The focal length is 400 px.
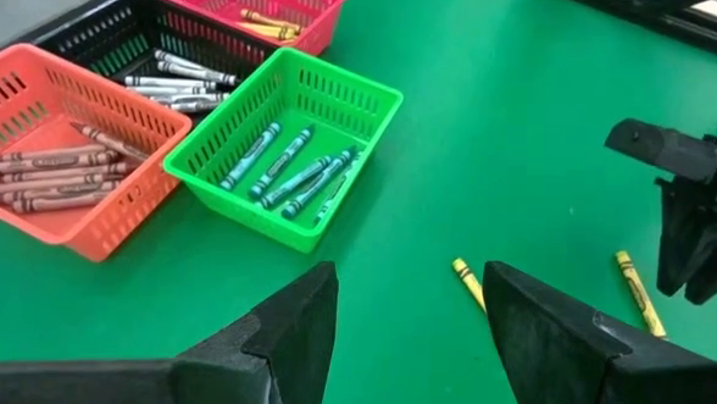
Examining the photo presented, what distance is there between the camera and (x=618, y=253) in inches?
12.79

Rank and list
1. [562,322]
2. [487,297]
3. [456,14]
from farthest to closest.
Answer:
[456,14] > [487,297] > [562,322]

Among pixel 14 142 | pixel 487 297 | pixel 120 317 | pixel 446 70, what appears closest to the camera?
pixel 487 297

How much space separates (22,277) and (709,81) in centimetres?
75.8

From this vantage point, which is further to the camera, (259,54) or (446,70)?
(446,70)

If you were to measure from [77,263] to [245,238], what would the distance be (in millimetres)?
112

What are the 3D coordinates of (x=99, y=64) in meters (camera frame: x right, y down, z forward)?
(-0.231, -0.123, 0.362)

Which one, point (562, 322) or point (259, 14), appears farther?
point (259, 14)

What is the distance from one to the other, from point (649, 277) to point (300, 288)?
35.0 cm

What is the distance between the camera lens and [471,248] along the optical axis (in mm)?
316

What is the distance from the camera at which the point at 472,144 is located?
0.384 m

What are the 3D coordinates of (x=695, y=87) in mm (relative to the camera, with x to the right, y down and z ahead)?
(438, -149, 495)

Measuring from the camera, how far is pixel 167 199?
31.2cm

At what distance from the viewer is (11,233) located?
0.925ft

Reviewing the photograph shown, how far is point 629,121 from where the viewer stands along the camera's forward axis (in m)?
0.242

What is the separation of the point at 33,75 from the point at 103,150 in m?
0.078

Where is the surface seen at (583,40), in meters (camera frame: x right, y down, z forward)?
(0.306, -0.219, 0.527)

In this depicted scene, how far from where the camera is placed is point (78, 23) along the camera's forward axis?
338 mm

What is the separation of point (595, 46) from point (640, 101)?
4.21 inches

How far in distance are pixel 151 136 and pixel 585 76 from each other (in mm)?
481

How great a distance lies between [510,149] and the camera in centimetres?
38.7

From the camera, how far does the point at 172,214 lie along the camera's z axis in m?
0.304

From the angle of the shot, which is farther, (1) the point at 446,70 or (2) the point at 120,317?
(1) the point at 446,70
